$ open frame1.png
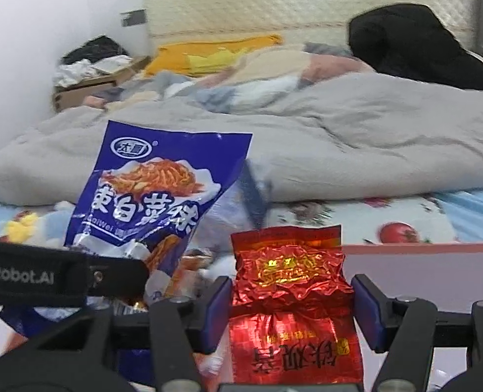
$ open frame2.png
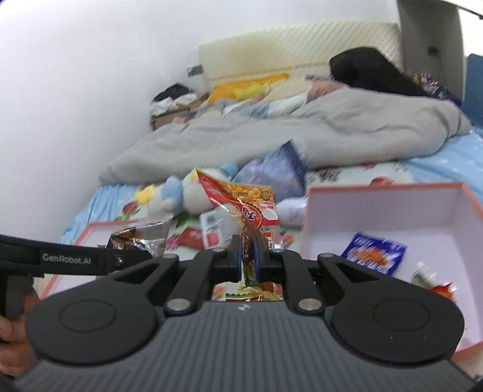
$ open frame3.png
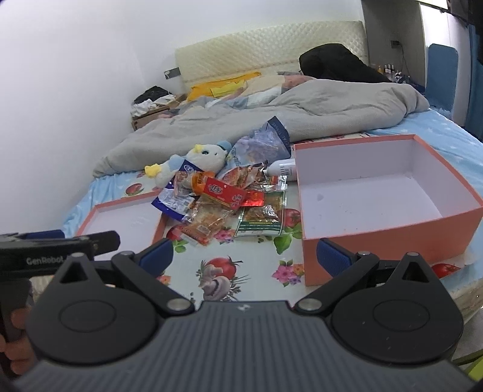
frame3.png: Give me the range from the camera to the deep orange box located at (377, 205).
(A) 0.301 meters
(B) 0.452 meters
B

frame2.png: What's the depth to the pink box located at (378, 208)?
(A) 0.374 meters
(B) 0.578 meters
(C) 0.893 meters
A

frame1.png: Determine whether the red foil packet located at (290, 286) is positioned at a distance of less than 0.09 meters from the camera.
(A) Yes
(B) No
B

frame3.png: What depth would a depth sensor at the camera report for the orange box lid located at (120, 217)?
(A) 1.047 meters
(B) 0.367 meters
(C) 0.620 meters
C

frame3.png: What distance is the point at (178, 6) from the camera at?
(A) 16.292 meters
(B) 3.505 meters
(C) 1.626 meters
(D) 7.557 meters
C

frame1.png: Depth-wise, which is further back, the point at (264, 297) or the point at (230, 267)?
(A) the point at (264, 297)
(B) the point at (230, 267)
B

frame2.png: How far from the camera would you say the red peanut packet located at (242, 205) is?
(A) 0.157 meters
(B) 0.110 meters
A

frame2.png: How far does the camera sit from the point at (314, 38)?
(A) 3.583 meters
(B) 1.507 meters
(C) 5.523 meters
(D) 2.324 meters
B

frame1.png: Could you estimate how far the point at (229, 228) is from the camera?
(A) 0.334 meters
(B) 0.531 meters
B

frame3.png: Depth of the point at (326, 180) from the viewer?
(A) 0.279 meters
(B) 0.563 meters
B

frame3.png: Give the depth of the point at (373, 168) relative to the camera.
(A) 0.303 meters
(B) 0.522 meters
B

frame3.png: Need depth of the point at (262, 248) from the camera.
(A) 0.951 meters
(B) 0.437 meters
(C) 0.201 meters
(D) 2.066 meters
B

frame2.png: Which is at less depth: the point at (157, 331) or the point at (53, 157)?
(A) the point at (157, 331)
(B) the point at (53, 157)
A

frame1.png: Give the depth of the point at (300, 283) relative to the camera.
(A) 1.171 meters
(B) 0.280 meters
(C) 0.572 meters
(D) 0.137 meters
D

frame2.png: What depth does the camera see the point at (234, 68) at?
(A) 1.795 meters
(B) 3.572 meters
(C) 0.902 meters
A

